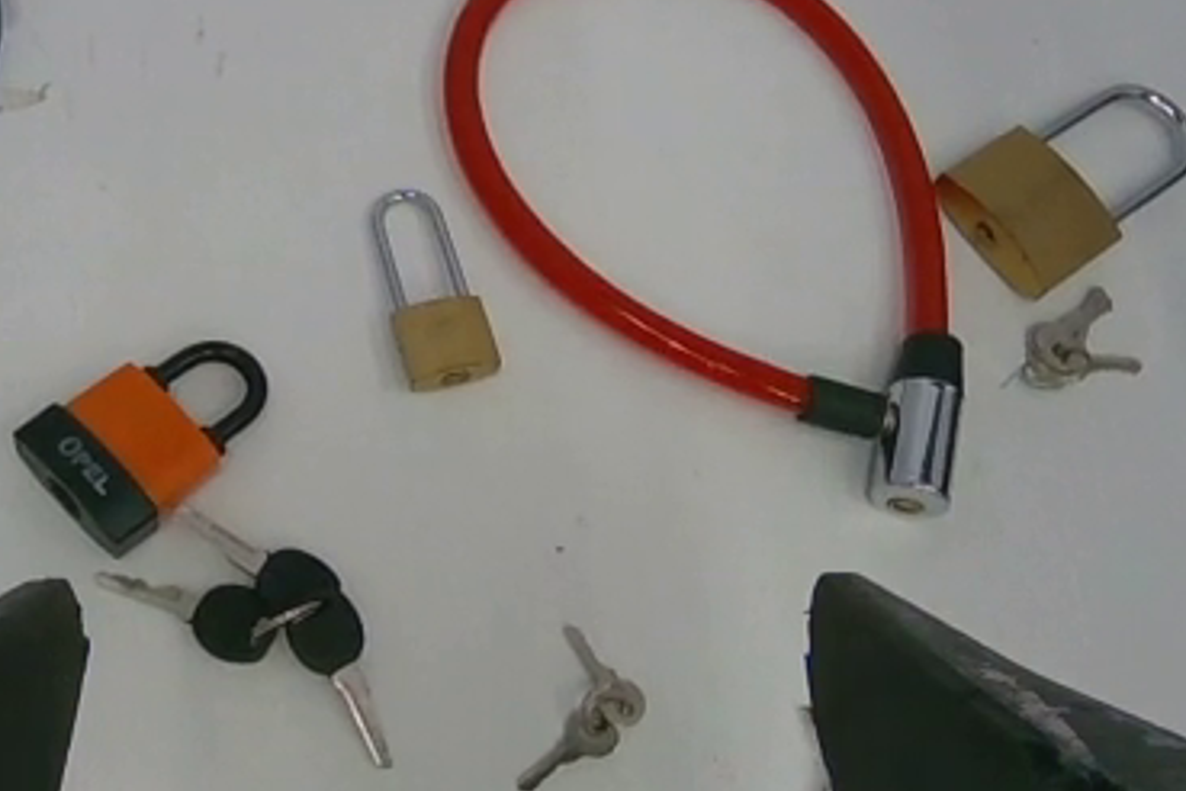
If pixels are streamed from the bottom row upward, does the small brass padlock located at (445, 332) arrive before the orange-and-black padlock located at (123, 451)?
Answer: No
If a robot asked for the rightmost of the orange-and-black padlock located at (123, 451) and the small brass padlock located at (445, 332) picked the orange-and-black padlock located at (123, 451), did it make a mistake?
Answer: Yes
Suppose an object were set at the exact midpoint of the small brass padlock located at (445, 332) and the orange-and-black padlock located at (123, 451). Would it show up right of the small brass padlock located at (445, 332) in the image?
Answer: No
Would a line sliding down from the top of the photo reach the small brass padlock located at (445, 332) before the orange-and-black padlock located at (123, 451)?
Answer: Yes
